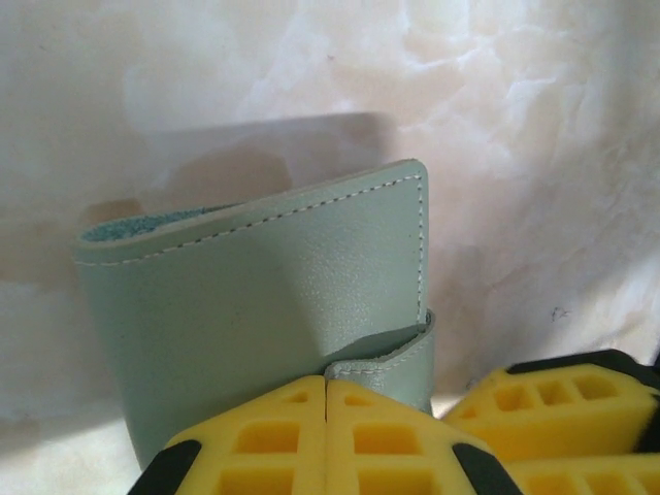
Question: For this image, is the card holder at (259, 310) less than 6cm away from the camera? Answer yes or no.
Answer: No

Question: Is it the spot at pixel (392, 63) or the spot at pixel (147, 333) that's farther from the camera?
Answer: The spot at pixel (392, 63) is the farther one.

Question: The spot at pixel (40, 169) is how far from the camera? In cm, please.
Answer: The spot at pixel (40, 169) sits about 6.6cm away.

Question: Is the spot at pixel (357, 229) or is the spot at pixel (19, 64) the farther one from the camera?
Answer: I'd go with the spot at pixel (357, 229).

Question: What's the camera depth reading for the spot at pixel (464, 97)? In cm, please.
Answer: Around 10.6cm.

